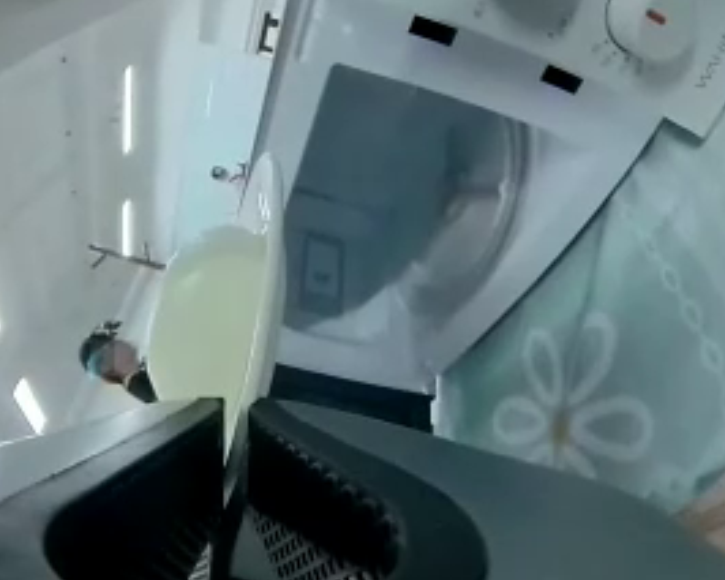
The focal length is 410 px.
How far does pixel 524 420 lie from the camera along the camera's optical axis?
1.075ft

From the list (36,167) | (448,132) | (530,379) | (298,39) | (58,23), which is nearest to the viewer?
(298,39)

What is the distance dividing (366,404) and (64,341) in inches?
223.98

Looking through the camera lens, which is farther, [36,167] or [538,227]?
[36,167]

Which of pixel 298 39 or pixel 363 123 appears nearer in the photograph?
pixel 298 39

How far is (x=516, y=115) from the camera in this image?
21.6 cm

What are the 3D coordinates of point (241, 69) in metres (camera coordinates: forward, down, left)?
(4.492, -2.748, 1.428)

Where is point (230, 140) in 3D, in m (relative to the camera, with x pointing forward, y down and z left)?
(5.045, -1.988, 1.722)

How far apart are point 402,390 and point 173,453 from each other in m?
0.360

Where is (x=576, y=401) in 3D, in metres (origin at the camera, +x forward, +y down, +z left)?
(0.284, 0.078, -0.145)

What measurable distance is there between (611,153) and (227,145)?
554.2 centimetres

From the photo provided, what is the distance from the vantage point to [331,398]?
1.303 ft

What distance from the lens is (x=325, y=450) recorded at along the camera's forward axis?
87mm

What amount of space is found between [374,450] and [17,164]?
4509 mm

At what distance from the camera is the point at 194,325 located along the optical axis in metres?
0.139

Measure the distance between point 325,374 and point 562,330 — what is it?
0.211 m

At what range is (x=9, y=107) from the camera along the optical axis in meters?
2.579

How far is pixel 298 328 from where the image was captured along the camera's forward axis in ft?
1.372

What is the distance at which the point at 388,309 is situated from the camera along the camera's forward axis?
47.9 cm

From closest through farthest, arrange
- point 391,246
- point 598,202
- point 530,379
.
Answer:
point 598,202, point 530,379, point 391,246

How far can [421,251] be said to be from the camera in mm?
450

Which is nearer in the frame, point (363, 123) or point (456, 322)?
point (456, 322)

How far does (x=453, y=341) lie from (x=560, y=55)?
0.871 ft
